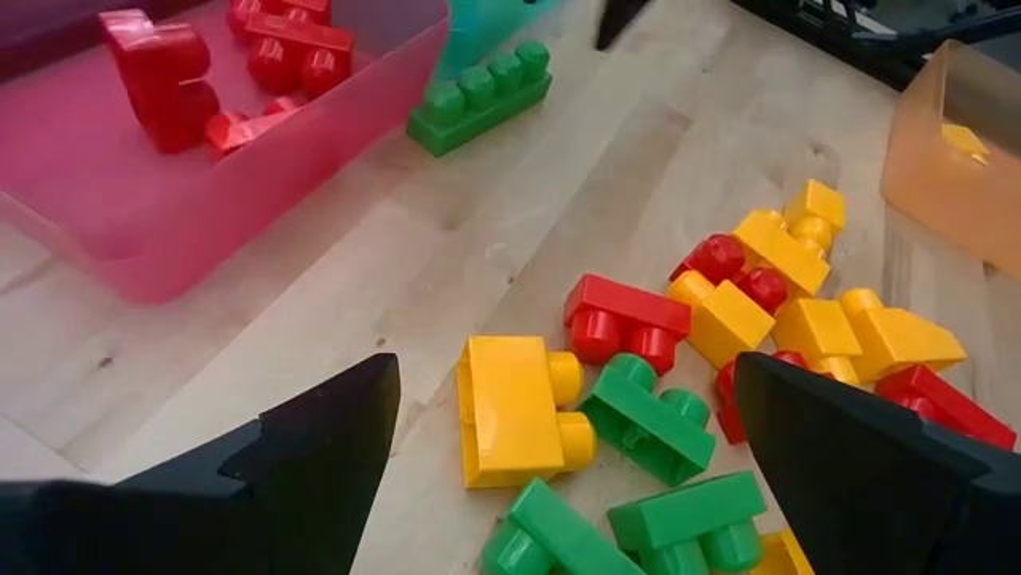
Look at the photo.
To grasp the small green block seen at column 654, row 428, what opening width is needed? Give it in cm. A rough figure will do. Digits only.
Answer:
4
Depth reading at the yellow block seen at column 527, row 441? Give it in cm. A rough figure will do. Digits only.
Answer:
23
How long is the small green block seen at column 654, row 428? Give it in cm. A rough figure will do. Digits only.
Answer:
6
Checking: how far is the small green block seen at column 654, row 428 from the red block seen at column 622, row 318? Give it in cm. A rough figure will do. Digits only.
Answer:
6
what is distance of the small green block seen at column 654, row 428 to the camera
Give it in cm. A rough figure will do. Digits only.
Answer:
25
